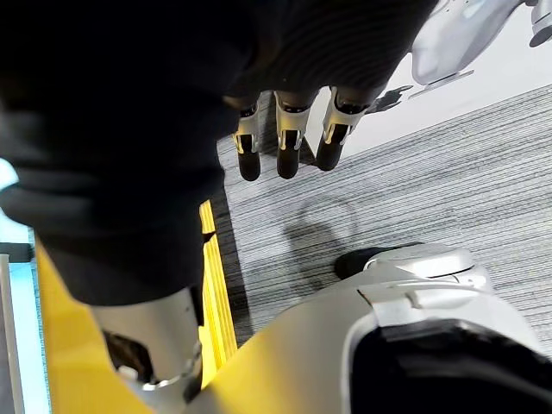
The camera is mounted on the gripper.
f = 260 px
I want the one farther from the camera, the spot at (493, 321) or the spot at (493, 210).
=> the spot at (493, 210)
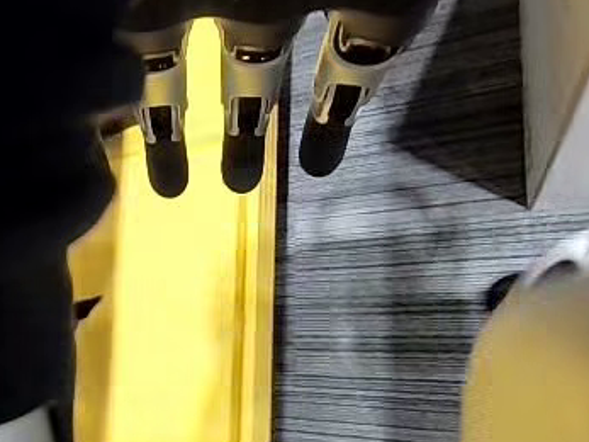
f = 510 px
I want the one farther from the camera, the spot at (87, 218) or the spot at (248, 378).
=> the spot at (248, 378)
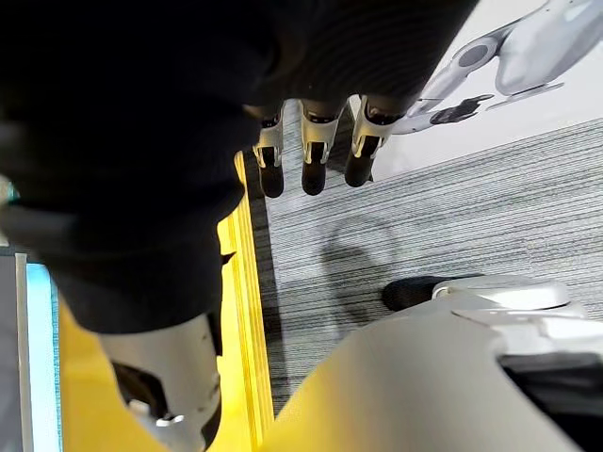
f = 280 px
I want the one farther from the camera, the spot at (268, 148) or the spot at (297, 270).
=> the spot at (297, 270)
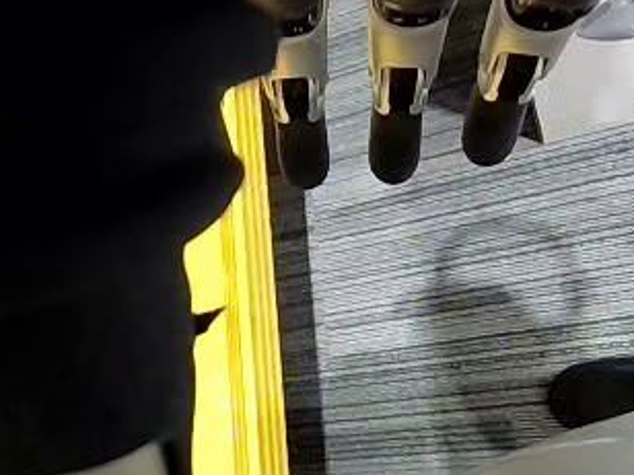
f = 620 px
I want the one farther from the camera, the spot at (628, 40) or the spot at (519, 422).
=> the spot at (519, 422)
